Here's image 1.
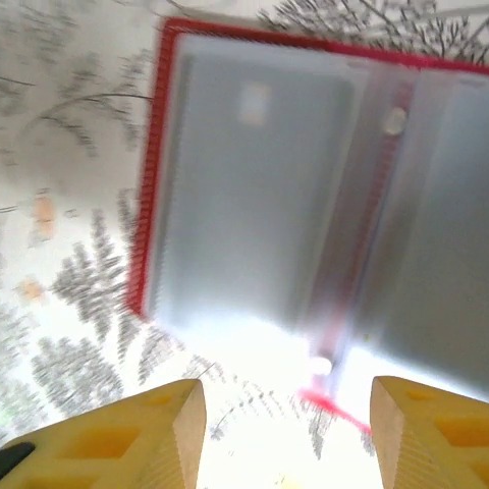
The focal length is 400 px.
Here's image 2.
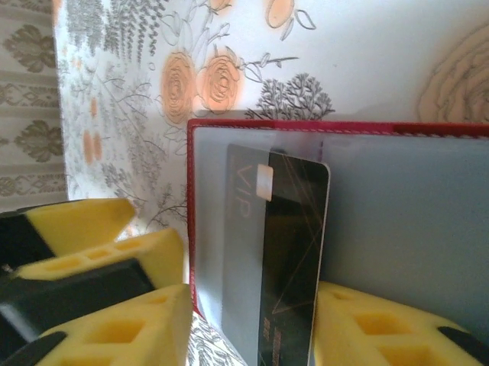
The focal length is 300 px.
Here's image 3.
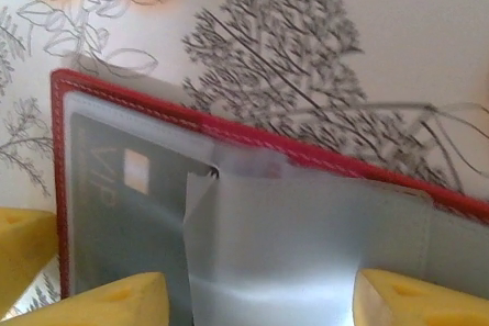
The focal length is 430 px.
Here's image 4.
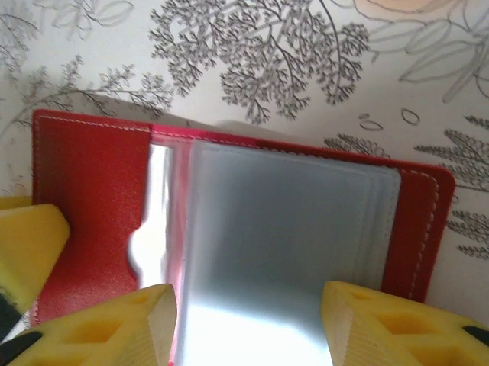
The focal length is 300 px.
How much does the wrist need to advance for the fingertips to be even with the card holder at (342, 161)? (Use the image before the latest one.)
around 1.2 centimetres
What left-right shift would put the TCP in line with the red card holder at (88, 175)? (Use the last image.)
6.7 centimetres left
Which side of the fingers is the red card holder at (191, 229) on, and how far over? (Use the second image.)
3.1 centimetres left
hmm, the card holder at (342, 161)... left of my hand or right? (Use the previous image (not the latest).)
right
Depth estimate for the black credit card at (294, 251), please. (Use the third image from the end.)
around 9.5 centimetres
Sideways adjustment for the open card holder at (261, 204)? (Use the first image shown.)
0.8 centimetres left
